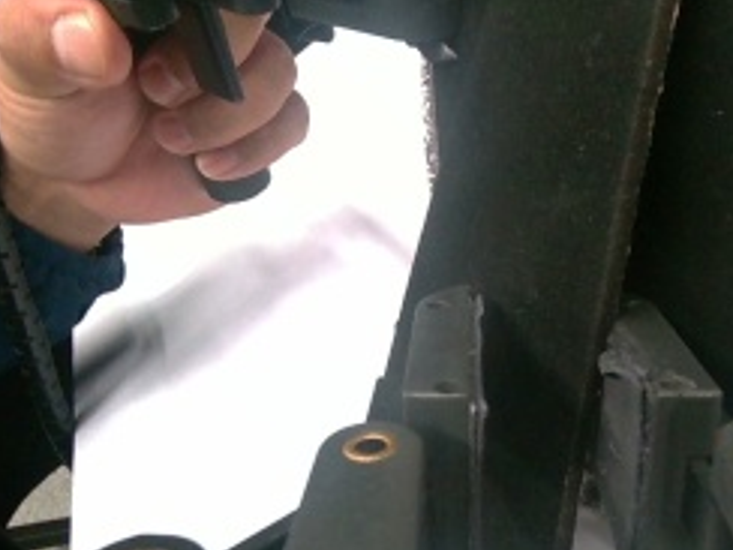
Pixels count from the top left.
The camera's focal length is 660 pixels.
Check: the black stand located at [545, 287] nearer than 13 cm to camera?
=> yes
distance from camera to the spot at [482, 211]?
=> approx. 10.6 cm
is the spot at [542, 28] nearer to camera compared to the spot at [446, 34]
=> yes
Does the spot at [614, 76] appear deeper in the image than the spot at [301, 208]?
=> no
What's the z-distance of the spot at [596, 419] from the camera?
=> approx. 8.1 cm
